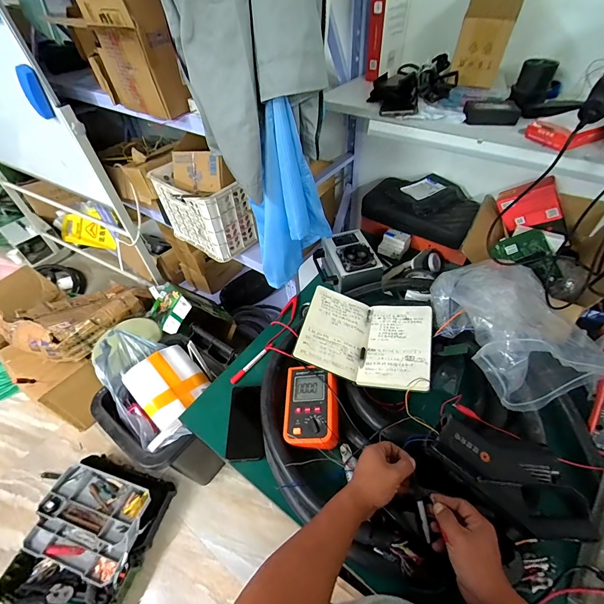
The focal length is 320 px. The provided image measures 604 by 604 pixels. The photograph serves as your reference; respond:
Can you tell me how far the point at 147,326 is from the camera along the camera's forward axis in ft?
4.481

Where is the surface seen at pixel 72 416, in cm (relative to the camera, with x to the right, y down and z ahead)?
(-104.8, 52.6, 146.7)

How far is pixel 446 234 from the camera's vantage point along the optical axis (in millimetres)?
893

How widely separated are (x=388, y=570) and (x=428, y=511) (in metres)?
0.115

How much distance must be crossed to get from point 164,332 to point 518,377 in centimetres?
120.8

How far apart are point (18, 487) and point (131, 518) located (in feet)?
2.270

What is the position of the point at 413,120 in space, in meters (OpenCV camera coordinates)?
(0.239, -0.387, 0.686)

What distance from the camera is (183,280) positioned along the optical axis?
197.9 cm

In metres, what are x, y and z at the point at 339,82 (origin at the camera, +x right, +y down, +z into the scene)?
(0.106, -0.611, 0.894)

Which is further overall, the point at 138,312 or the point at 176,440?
the point at 138,312

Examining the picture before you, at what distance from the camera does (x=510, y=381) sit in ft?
1.990

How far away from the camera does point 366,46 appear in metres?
0.859

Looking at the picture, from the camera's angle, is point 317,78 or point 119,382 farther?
point 119,382

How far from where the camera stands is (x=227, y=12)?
516 millimetres

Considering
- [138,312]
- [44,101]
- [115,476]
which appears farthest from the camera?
[138,312]

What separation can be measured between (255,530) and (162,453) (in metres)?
0.598

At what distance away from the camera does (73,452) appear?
1499 millimetres

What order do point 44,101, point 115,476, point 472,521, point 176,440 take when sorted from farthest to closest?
1. point 115,476
2. point 44,101
3. point 176,440
4. point 472,521

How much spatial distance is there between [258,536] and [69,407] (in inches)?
39.54

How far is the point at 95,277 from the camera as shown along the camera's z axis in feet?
7.744

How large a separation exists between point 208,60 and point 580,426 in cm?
97.6

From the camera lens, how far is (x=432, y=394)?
717 millimetres

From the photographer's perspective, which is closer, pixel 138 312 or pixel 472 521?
pixel 472 521
